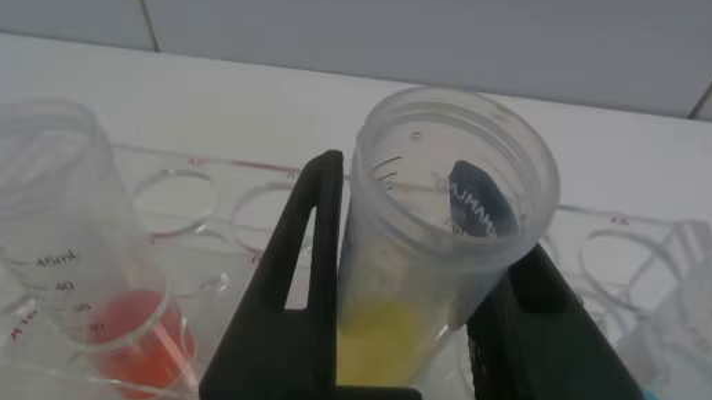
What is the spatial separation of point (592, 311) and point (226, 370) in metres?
0.187

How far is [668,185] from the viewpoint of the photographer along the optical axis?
266 millimetres

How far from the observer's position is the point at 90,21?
0.308m

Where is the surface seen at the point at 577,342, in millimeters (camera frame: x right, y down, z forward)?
(37, 24, 75)

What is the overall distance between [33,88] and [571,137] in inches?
14.34

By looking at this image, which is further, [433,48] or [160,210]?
[433,48]

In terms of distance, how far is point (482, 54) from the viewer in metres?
0.296

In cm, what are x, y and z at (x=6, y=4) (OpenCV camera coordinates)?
(-24.1, -13.5, 30.6)

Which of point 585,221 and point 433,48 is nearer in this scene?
point 585,221

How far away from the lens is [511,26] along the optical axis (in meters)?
0.281

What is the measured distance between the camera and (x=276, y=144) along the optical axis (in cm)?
27.3

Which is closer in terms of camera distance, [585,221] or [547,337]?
[547,337]

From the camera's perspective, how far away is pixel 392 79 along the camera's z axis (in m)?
0.317

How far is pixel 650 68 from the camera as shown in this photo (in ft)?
0.955

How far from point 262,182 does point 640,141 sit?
0.248m

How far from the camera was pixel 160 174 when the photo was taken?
0.258 m

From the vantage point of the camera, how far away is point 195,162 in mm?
263

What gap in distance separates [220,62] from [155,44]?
0.046 m

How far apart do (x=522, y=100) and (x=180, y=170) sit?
23.4 cm

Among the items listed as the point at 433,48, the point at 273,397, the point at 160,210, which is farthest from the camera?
the point at 433,48

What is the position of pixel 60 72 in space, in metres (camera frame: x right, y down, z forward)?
(-0.209, -0.090, 0.314)

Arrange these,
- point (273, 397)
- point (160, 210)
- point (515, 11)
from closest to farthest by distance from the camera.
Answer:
point (273, 397) → point (160, 210) → point (515, 11)

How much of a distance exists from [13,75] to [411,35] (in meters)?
0.278
